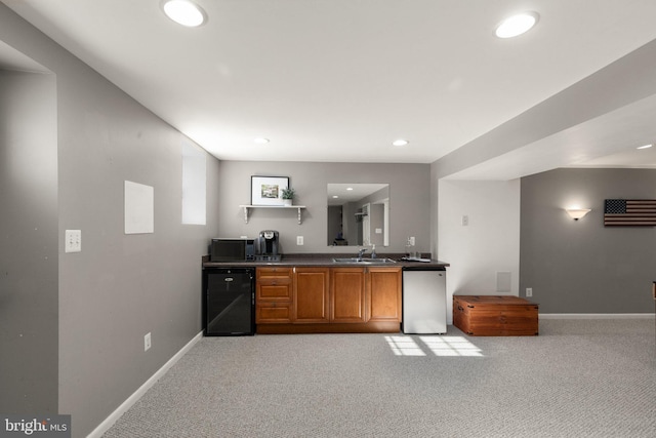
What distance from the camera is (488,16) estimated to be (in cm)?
139

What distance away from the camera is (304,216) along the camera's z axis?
4.59 metres

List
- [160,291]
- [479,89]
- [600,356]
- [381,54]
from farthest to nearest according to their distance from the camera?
1. [600,356]
2. [160,291]
3. [479,89]
4. [381,54]

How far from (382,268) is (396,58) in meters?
2.71

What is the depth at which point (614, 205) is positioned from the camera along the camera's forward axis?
4.67 m

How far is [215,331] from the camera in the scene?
3773mm

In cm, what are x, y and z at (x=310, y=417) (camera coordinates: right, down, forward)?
(-12, 138, 219)

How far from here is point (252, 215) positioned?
14.8 feet

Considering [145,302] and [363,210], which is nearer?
[145,302]

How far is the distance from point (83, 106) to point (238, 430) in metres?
2.20

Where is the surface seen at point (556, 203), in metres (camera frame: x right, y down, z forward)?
(3.37, -0.23, 4.64)

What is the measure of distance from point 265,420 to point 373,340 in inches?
72.9

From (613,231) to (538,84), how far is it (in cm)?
407

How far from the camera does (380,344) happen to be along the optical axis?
11.8 feet

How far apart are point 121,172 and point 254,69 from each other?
1.19m

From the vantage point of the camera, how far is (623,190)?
4711 millimetres

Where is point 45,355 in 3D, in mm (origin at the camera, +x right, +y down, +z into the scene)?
(-1439, 695, 1604)

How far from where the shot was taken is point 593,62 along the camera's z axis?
174cm

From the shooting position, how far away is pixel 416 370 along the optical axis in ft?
9.57

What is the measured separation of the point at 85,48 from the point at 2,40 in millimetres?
385

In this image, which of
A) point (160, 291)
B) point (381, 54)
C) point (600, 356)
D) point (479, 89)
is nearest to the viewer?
point (381, 54)

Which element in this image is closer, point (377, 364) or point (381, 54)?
point (381, 54)

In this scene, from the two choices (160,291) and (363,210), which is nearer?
(160,291)
